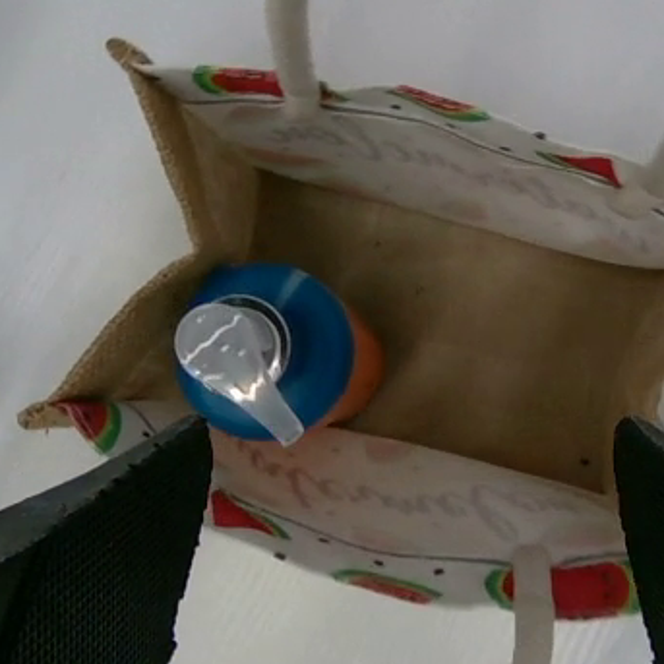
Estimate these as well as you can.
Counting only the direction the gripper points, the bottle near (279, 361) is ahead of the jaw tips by 4.7 cm.
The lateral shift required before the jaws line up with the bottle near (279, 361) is 3.7 cm to the left.
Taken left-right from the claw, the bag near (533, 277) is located 5.5 cm to the right.
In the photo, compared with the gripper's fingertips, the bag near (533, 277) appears higher.
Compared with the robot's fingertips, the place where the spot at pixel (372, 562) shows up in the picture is lower.
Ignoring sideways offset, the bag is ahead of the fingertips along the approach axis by 17.4 cm.
